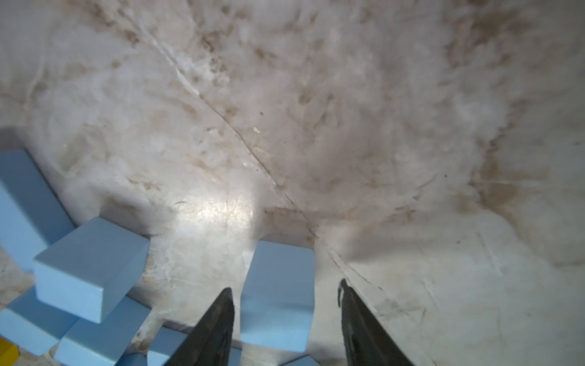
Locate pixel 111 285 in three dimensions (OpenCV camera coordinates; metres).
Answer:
(-0.083, 0.046, 0.096)

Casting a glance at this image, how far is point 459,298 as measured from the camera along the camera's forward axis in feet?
0.364

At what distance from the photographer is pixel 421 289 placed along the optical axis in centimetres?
11.1

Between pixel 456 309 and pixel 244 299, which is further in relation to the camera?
pixel 456 309

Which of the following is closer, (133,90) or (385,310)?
(133,90)

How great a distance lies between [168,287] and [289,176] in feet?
0.351

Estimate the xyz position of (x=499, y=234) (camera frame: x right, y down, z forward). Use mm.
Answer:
(96, 23, 94)

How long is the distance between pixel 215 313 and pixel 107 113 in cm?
9.0

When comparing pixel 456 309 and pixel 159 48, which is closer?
pixel 159 48

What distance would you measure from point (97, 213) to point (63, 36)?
0.255ft

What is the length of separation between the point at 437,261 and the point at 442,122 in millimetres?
65

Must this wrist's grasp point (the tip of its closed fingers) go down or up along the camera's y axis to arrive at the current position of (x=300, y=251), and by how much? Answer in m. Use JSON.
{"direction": "up", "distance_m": 0.018}

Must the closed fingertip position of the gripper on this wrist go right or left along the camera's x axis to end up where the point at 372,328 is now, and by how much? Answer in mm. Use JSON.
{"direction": "right", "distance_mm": 28}

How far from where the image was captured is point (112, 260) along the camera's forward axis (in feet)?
0.325

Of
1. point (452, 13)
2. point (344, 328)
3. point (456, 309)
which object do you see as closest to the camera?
point (452, 13)

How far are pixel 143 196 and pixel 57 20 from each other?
70mm

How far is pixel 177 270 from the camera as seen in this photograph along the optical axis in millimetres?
123

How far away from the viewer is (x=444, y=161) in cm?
8.3

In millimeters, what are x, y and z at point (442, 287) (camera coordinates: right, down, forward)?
(82, 53, 109)

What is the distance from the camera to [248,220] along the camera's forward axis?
10.4cm

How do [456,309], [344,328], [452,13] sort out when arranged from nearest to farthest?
[452,13]
[344,328]
[456,309]

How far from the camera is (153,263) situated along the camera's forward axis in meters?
0.123

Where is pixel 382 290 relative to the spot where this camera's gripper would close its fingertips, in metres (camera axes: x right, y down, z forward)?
(0.052, 0.006, 0.019)

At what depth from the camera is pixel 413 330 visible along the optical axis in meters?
0.124

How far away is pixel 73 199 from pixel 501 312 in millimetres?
238

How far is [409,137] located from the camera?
3.18 inches

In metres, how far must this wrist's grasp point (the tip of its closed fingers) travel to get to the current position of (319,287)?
0.029
